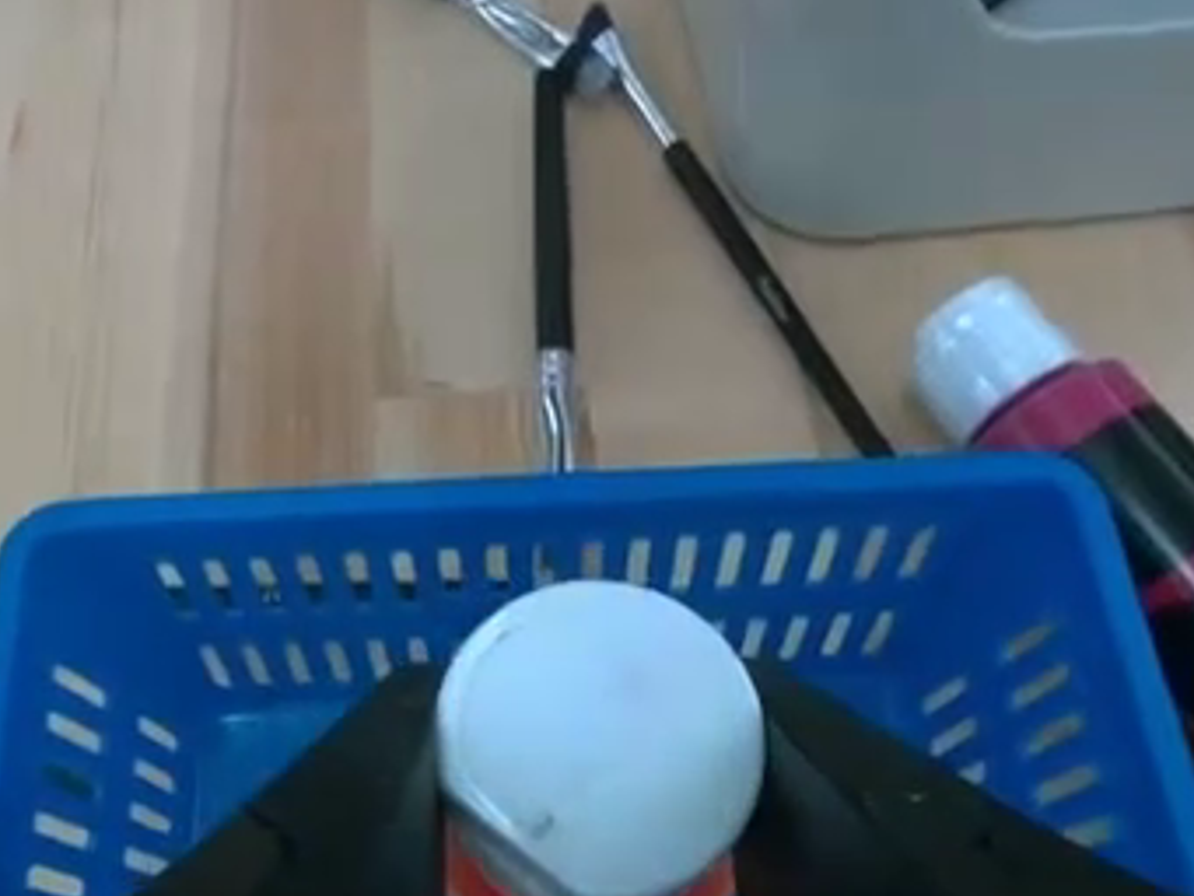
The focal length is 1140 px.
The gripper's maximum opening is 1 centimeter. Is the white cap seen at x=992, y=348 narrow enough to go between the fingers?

No.

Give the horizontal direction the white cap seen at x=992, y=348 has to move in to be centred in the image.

Left.

